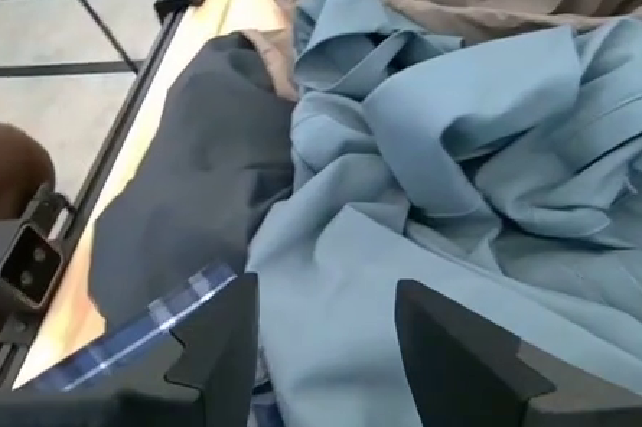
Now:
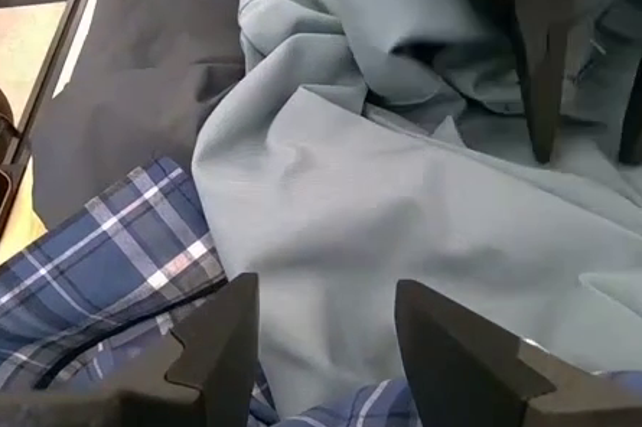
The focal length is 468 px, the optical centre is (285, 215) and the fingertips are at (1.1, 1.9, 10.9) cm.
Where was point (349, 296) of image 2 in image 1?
[389, 416]
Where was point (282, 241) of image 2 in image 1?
[327, 357]
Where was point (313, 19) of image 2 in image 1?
[360, 140]
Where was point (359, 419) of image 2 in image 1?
out of view
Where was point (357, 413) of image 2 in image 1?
out of view
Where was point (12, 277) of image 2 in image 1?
[75, 369]
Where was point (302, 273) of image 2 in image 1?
[345, 390]
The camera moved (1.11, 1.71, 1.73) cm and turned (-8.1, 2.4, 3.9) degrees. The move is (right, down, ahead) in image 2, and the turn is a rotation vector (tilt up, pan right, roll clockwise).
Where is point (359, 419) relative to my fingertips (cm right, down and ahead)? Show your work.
In image 1: out of view, so can't triangulate
Depth ≈ 10.4 cm
Right of the camera = (x - centre x) · depth / focal length = (359 - 285) · 10.4 / 468 = 1.6 cm
Down from the camera = (y - centre y) · depth / focal length = (419 - 215) · 10.4 / 468 = 4.5 cm
From the fingertips = (right, down, depth) - fingertips = (1.6, 4.5, 10.4) - (1.1, 1.9, 10.9) = (0.5, 2.6, -0.5) cm
Would the fingertips close on that exact spot? no
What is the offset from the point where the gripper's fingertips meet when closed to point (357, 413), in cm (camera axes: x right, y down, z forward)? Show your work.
In image 1: out of view, so can't triangulate
Depth ≈ 10.5 cm
Right of the camera = (x - centre x) · depth / focal length = (357 - 285) · 10.5 / 468 = 1.6 cm
Down from the camera = (y - centre y) · depth / focal length = (413 - 215) · 10.5 / 468 = 4.4 cm
From the fingertips = (right, down, depth) - fingertips = (1.6, 4.4, 10.5) - (1.1, 1.9, 10.9) = (0.5, 2.5, -0.4) cm
Would the fingertips close on that exact spot? no
